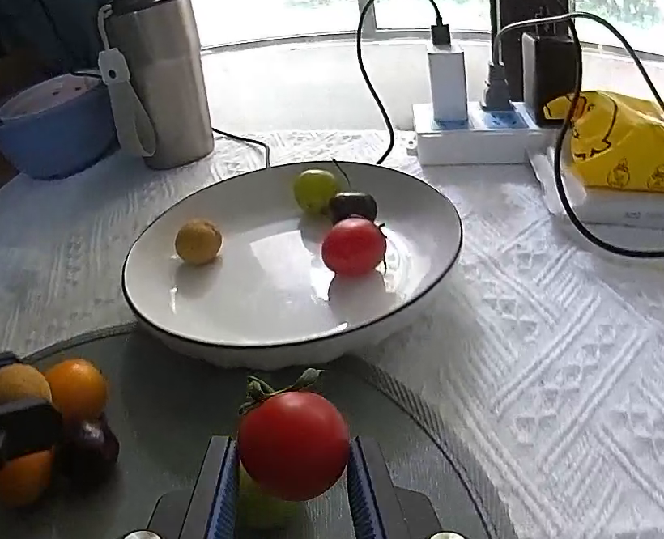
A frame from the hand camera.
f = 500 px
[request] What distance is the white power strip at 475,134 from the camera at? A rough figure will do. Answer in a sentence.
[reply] The camera is 349 mm from the white power strip at 475,134.
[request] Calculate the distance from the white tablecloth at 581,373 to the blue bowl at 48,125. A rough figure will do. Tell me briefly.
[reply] Somewhere around 454 mm.
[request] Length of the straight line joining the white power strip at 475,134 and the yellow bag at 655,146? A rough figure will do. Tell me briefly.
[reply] 137 mm or so.
